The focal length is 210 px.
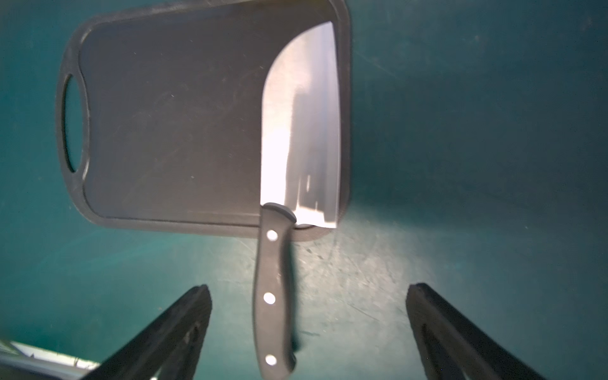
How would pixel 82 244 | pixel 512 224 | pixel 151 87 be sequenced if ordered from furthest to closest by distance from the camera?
pixel 82 244 > pixel 151 87 > pixel 512 224

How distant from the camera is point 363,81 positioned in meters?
0.176

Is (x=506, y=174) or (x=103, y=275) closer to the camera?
(x=506, y=174)

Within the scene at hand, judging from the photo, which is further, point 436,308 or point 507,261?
point 507,261

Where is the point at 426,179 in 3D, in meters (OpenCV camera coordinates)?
(0.097, -0.003, 0.168)

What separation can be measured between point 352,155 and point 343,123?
0.088ft

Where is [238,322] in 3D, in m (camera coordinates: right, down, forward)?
(-0.062, 0.125, 0.204)

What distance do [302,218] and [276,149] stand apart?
0.061m

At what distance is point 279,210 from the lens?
0.601ft

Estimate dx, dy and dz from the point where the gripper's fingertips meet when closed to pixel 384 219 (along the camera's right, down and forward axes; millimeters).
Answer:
(62, -23, 81)

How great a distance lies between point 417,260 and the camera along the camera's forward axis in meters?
0.171

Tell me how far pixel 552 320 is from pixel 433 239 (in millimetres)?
95

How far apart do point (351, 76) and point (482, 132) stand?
0.108 m

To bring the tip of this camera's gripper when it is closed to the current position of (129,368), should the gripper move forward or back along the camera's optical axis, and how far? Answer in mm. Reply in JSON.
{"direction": "back", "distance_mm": 39}

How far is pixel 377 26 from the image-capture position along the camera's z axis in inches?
6.82

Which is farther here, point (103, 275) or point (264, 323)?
point (103, 275)

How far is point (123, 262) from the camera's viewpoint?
0.228 meters

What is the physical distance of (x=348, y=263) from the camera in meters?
0.182

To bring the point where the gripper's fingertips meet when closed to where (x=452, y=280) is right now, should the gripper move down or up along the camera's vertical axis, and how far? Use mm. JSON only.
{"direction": "down", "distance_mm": 20}

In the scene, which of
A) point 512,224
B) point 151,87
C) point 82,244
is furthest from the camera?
point 82,244

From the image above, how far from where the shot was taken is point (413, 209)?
171mm

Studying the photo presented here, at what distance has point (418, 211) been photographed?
170 millimetres

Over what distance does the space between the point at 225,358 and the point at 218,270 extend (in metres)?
0.082

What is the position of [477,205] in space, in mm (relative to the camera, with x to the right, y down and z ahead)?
(133, 16, 162)

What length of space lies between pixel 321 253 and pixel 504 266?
0.137 m

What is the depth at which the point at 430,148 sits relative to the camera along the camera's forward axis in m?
0.167

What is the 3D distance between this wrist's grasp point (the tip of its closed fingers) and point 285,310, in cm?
9.4
